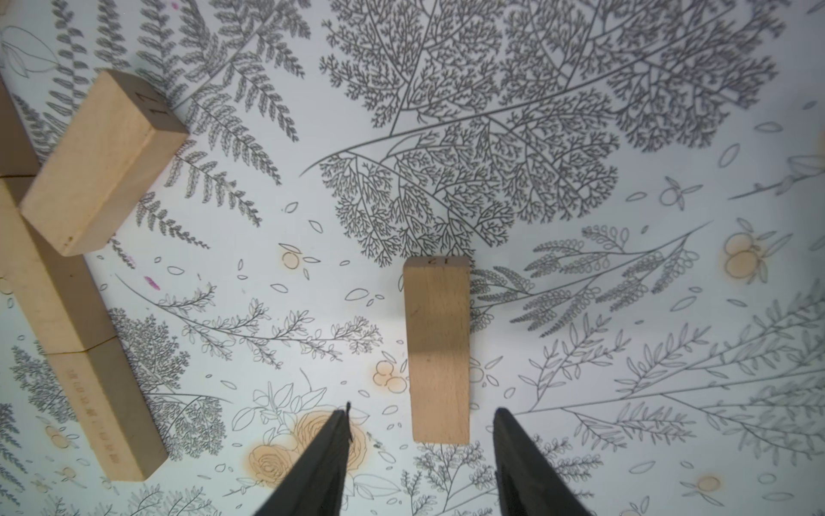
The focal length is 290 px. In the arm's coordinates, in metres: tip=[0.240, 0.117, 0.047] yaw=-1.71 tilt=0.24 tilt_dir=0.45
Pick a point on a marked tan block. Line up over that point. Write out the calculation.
Marked tan block: at (436, 278)
Where the gripper would land: (426, 375)
Gap right in the picture: about 0.004 m
Gap up in the picture: about 0.040 m
Picture right, in the arm's axes = (cos(yaw), sin(yaw)) = (cos(-1.71), sin(-1.71)) = (-0.139, -0.990)
Picture up, in the arm's axes = (-sin(yaw), cos(yaw)) = (0.990, -0.139)
Move = gap right * picture right + gap up * picture up = 0.004 * (-0.139, -0.990) + 0.040 * (0.990, -0.139) = (0.039, -0.010) m
Goal = tip + move = (0.240, 0.117) + (0.039, -0.010) = (0.279, 0.107) m
Distance to move = sqrt(0.039^2 + (-0.010)^2) = 0.040 m
Lined up before the move (within 0.02 m)? 0.040 >= 0.02, so no
